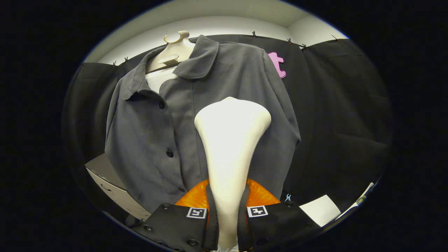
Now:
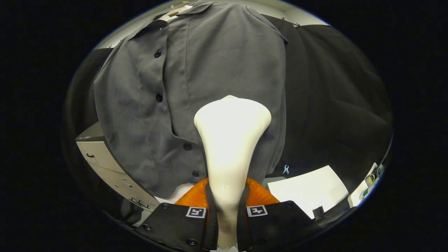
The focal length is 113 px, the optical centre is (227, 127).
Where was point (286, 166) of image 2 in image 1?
[288, 194]
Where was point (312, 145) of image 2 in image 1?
[314, 177]
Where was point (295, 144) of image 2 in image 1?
[298, 176]
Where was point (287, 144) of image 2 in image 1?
[290, 177]
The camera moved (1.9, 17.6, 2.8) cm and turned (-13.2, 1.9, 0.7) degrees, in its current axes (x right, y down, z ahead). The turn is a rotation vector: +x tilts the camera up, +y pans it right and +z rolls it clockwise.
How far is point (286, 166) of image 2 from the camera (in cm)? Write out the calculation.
Same point in image 1: (288, 194)
Lens distortion: too large to triangulate
Depth ~ 123.2 cm
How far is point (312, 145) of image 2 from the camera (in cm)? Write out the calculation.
Same point in image 1: (314, 177)
Lens distortion: too large to triangulate
Depth ~ 91.8 cm
